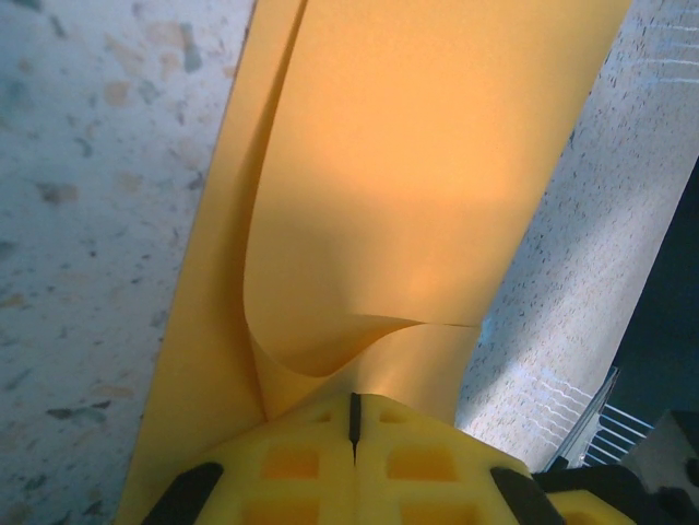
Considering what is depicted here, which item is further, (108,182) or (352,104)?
(352,104)

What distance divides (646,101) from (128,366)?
233mm

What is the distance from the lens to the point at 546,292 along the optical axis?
184 millimetres

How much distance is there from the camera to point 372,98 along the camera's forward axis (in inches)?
2.65

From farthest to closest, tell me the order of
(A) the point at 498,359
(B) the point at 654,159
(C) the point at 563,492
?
1. (B) the point at 654,159
2. (A) the point at 498,359
3. (C) the point at 563,492

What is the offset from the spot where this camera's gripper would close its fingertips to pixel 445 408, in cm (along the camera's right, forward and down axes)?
(3.0, 4.6, 1.4)

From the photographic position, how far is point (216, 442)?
0.226 feet

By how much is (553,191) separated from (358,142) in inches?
4.05

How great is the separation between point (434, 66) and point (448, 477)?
70 mm

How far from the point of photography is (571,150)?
0.473ft

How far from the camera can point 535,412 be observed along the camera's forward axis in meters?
0.261

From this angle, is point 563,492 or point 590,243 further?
point 590,243

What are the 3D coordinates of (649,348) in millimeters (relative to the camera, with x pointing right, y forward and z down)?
(392, 550, 113)

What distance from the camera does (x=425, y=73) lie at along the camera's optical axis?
0.074 m

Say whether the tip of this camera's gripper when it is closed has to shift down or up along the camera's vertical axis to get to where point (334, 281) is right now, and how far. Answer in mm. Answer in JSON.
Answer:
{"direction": "up", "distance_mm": 31}

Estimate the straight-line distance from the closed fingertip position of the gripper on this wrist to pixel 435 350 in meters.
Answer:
0.034

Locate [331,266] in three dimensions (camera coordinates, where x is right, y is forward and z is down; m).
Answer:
(-0.003, 0.074, 0.001)

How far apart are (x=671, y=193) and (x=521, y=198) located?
0.338m

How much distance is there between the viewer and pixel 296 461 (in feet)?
0.233

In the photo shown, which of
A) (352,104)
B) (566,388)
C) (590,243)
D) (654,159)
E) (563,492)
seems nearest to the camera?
(352,104)

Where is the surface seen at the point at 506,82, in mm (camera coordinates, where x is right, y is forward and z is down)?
(35, 95, -40)

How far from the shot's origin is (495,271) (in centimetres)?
12.9

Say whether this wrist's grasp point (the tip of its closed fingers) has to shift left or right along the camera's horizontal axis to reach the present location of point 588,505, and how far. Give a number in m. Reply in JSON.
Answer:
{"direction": "right", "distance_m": 0.057}

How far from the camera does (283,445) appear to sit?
70mm
